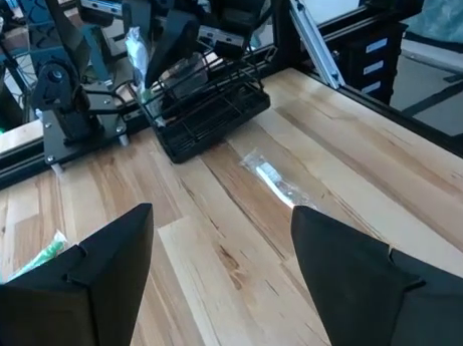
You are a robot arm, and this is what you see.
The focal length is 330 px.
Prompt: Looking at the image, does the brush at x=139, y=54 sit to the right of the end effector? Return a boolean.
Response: False

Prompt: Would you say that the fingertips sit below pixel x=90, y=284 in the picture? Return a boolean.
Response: False

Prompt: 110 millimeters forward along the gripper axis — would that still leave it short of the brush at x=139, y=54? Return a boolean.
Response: True

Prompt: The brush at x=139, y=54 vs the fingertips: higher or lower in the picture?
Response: Higher

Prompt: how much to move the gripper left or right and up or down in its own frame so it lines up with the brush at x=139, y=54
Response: 62 millimeters to the left and 52 millimeters up

